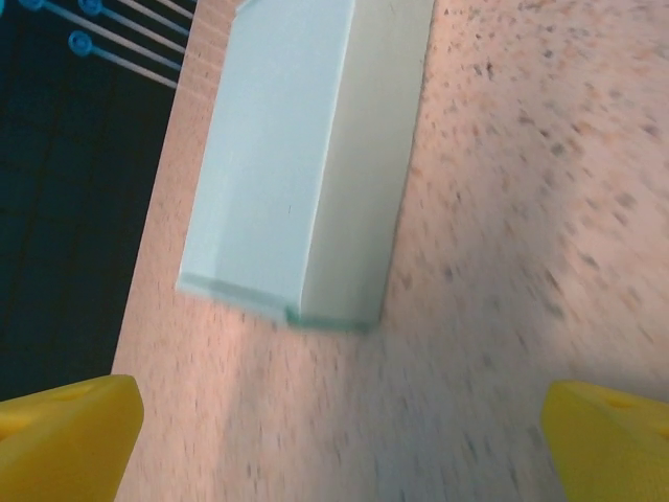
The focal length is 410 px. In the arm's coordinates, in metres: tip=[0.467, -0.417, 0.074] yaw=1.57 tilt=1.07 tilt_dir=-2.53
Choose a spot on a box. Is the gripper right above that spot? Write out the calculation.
Box: pixel (302, 158)
Spot straight below the gripper: (464, 397)
Error right in the image ≈ -0.028 m
Error up in the image ≈ 0.079 m
Image right, in the arm's axes = (cos(yaw), sin(yaw)) = (cos(1.57), sin(1.57)) = (0.001, 1.000)
Image up, in the arm's axes = (-sin(yaw), cos(yaw)) = (-1.000, 0.001)
Move = error right · image right + error up · image up = -0.028 · (0.001, 1.000) + 0.079 · (-1.000, 0.001) = (-0.079, -0.028) m
New position = tip + move = (0.467, -0.417) + (-0.079, -0.028) = (0.388, -0.445) m
Length of the move = √((-0.079)² + (-0.028)²) = 0.084 m
Lined up (within 0.02 m)? 0.084 ≥ 0.02, so no
